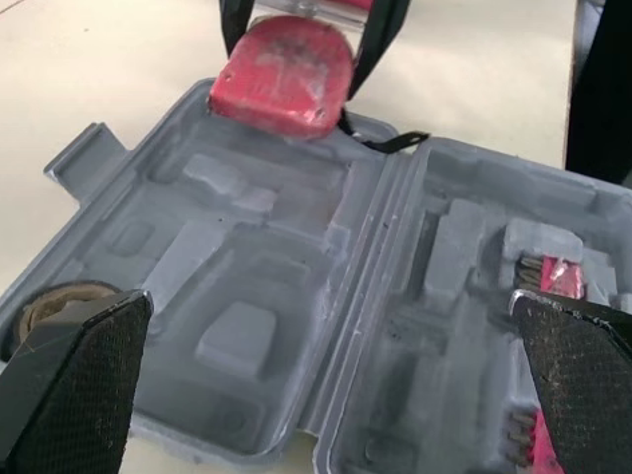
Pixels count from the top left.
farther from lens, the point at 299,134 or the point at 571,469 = the point at 299,134
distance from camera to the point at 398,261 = 0.229 meters
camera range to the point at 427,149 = 0.279 meters
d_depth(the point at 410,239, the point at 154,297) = 0.036 meters
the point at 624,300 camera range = 0.232 meters
